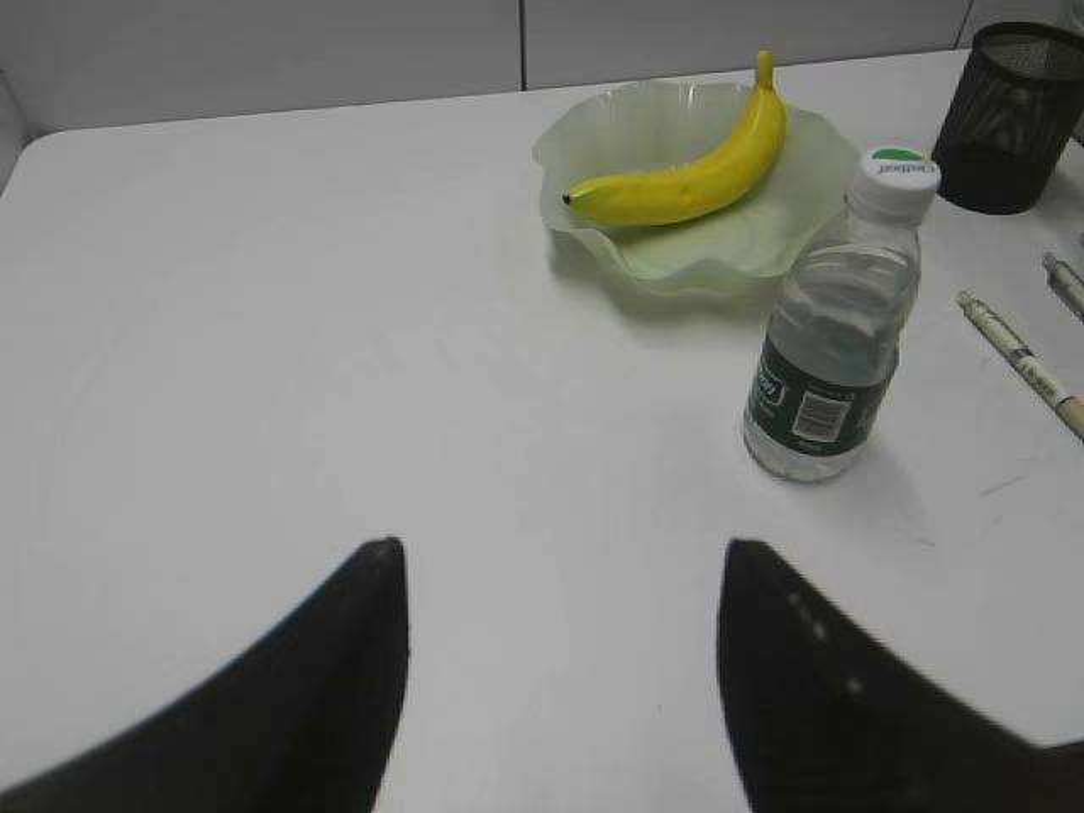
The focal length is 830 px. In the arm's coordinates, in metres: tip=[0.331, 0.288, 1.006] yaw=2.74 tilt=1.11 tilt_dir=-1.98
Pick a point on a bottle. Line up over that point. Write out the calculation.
Bottle: at (825, 368)
Where the gripper would land: below the image
Error right in the image ≈ 0.124 m
Error up in the image ≈ 0.193 m
Image right, in the arm's axes = (cos(yaw), sin(yaw)) = (cos(2.74), sin(2.74)) = (-0.920, 0.391)
Image up, in the arm's axes = (-sin(yaw), cos(yaw)) = (-0.391, -0.920)
Move = error right * image right + error up * image up = 0.124 * (-0.920, 0.391) + 0.193 * (-0.391, -0.920) = (-0.190, -0.129) m
Target = tip + move = (0.331, 0.288) + (-0.190, -0.129) = (0.141, 0.159) m
Length of the move = sqrt((-0.190)^2 + (-0.129)^2) = 0.230 m
Lined up before moving (within 0.02 m)? 0.230 >= 0.02, so no
